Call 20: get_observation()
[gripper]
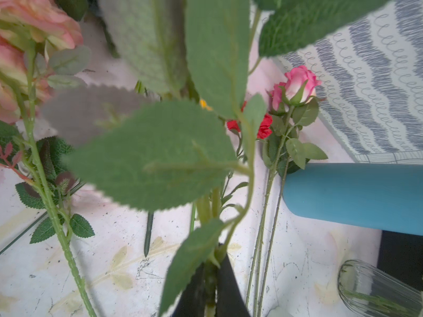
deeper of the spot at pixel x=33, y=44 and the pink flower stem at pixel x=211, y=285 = spot at pixel x=33, y=44
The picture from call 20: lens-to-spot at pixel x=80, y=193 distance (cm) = 20.7
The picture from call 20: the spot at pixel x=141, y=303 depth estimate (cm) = 23.0
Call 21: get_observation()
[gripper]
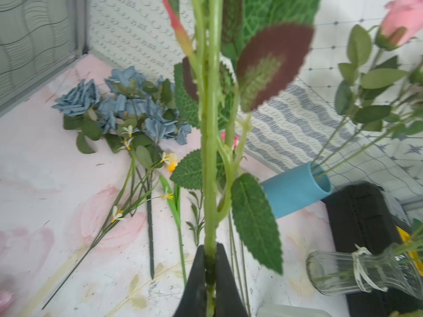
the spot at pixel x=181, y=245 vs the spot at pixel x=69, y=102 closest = spot at pixel x=69, y=102
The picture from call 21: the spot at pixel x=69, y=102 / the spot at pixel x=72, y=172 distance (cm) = 11.9
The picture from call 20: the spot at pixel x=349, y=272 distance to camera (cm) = 40.8
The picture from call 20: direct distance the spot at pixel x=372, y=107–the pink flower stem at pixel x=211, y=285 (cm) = 49.1
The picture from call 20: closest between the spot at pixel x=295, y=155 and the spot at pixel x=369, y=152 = spot at pixel x=295, y=155
